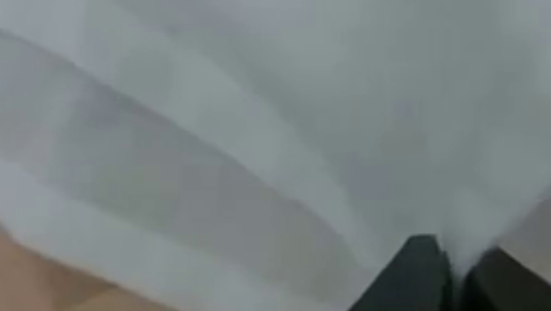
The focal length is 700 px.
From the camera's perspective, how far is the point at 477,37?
0.134 metres

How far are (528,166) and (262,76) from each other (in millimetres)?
57

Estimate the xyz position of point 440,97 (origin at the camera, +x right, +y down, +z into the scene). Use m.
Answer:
(0.033, -0.011, 0.135)

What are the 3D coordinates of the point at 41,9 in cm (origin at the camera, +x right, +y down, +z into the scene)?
(-5.1, -3.2, 16.2)

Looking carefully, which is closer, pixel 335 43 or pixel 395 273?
pixel 395 273

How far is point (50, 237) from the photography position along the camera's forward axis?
0.158 metres

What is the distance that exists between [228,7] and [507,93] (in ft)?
0.198

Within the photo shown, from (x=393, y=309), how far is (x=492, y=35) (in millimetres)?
75

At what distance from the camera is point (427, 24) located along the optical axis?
13.7cm

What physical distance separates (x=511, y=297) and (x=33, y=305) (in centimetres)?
11.2

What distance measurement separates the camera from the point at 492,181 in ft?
0.429

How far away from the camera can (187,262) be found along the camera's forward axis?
0.148 meters

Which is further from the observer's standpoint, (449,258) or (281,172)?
(281,172)

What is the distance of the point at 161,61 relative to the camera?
15.3 centimetres

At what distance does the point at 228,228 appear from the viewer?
14.7 centimetres

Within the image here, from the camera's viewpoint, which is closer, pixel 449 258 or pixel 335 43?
pixel 449 258

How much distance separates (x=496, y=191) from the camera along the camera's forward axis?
130 millimetres

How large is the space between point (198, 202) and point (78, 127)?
3.2cm

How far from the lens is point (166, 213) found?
151 mm

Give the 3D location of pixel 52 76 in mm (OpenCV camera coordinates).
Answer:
(-48, -17, 161)

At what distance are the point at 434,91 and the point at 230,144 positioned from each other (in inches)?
1.71
